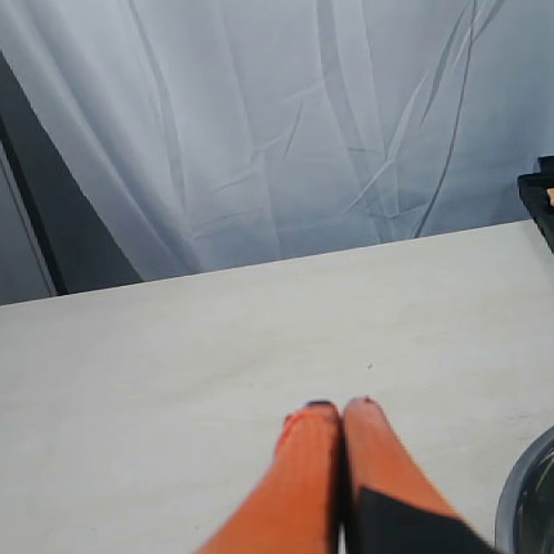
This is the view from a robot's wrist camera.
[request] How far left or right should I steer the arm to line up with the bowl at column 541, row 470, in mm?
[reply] 110 millimetres to the right
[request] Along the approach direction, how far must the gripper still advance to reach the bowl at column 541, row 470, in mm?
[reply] 184 millimetres
